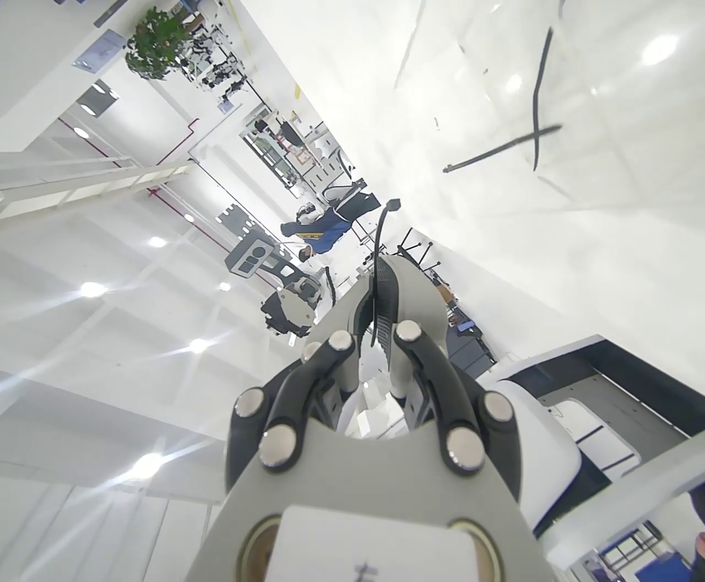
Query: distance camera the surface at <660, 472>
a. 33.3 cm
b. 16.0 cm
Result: a
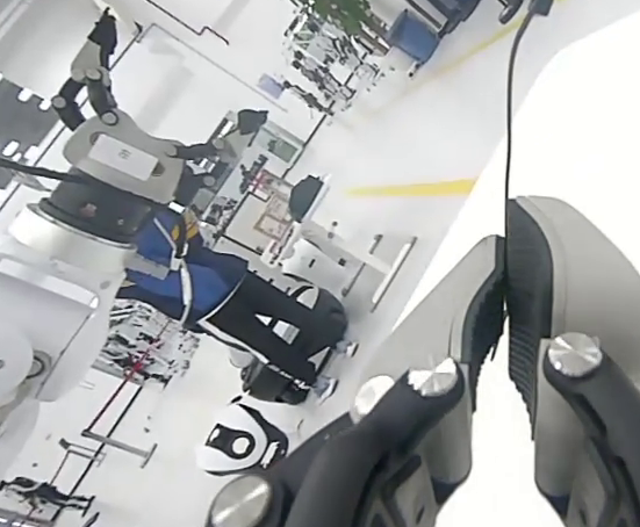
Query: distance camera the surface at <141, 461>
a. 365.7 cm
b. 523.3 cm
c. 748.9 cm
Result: b
